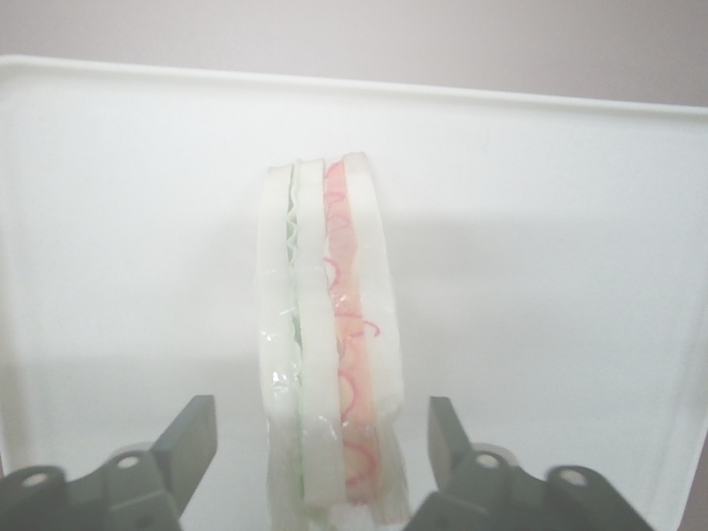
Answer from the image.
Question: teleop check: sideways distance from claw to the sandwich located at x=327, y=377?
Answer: From here, 2 millimeters right.

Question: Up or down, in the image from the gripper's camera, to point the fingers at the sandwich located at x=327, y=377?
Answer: Move up in the image.

